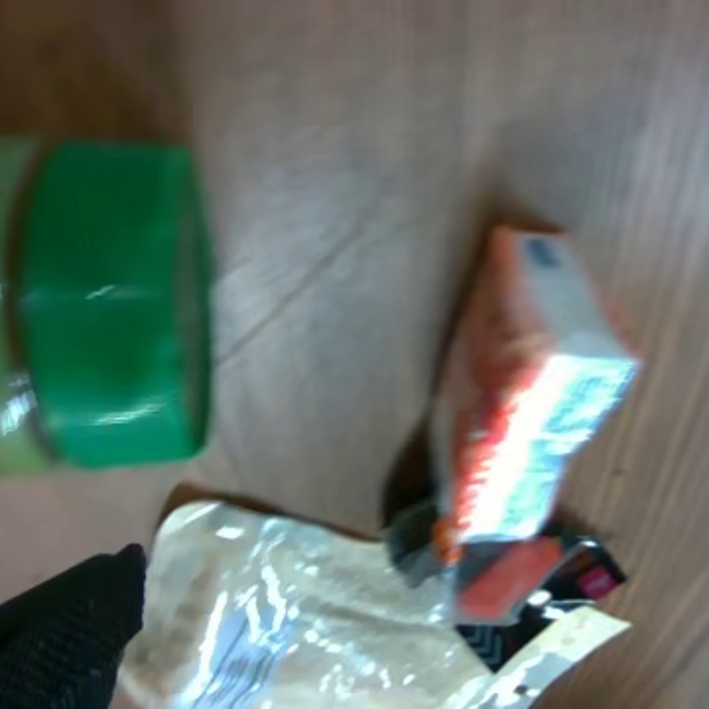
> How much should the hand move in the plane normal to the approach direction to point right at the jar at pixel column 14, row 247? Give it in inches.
left 3 and up 2
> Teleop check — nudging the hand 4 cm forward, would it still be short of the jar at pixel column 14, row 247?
No.
